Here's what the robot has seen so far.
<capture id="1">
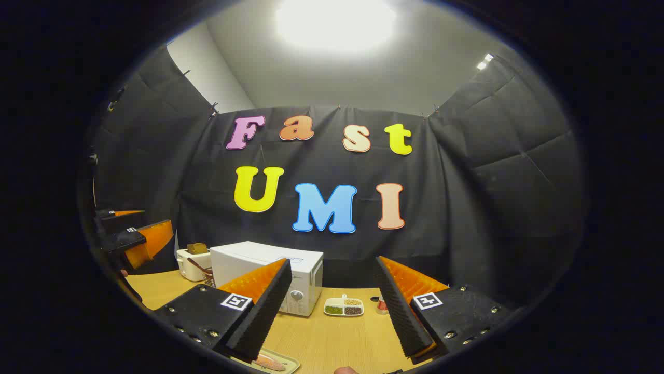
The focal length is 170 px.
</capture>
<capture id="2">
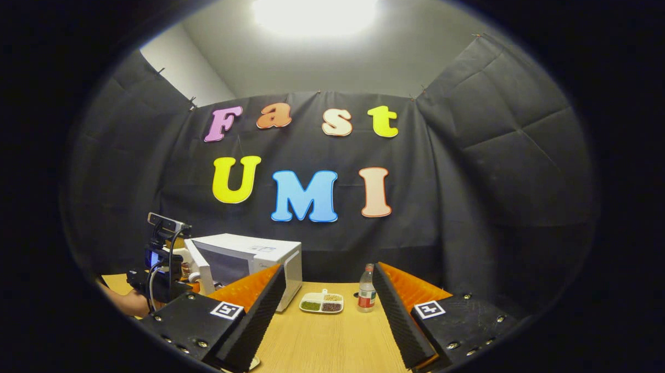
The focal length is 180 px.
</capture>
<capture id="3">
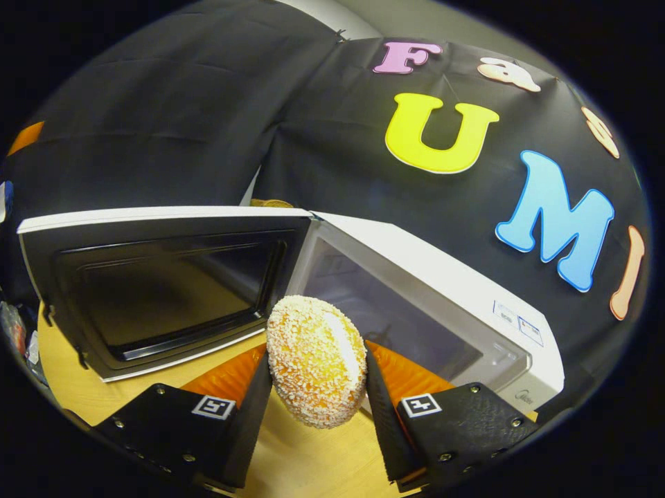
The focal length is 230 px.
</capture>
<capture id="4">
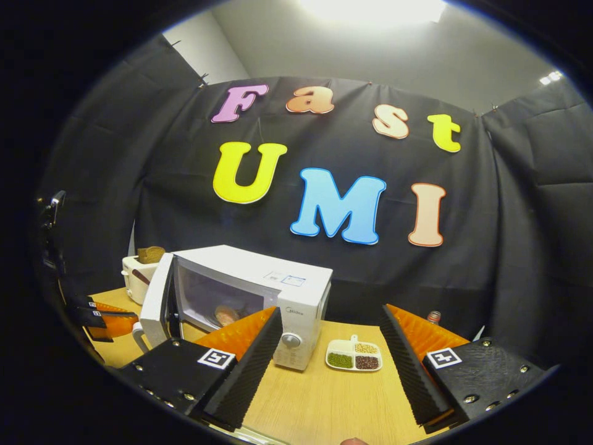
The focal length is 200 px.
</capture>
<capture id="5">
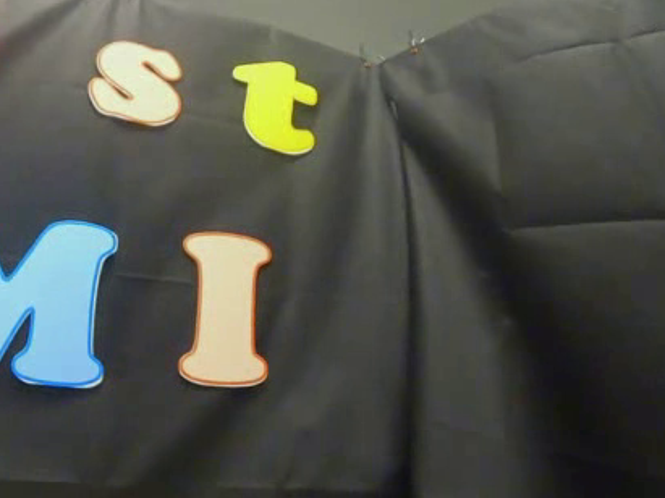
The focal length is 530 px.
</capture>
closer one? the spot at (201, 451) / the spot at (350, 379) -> the spot at (201, 451)
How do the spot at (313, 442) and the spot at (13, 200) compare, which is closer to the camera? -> the spot at (13, 200)
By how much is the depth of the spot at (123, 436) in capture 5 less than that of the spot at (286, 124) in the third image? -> 16.0 cm
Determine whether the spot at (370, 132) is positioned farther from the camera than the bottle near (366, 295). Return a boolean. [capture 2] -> true
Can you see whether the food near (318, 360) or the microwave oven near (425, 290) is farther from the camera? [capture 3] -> the microwave oven
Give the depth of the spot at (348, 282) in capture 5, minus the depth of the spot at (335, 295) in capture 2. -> 44.7 cm
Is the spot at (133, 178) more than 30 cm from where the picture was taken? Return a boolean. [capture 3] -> true
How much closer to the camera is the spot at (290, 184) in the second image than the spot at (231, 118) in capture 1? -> 18.2 cm
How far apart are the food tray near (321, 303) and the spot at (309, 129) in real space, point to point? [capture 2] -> 102.3 cm
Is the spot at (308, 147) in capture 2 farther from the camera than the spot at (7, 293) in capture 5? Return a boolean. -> true
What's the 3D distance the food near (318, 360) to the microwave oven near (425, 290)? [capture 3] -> 12.8 cm
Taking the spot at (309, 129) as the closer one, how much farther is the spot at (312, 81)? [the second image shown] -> 120.2 cm
